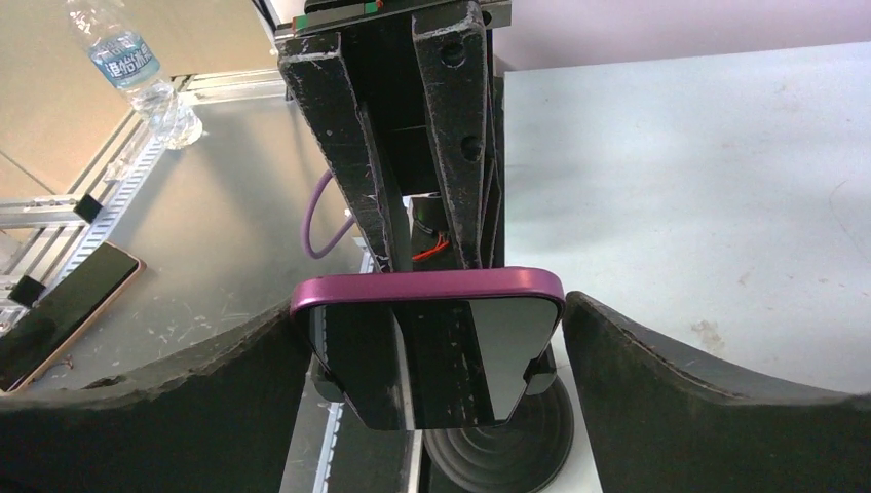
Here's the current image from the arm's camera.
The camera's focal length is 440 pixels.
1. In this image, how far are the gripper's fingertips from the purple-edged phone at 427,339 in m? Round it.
0.03m
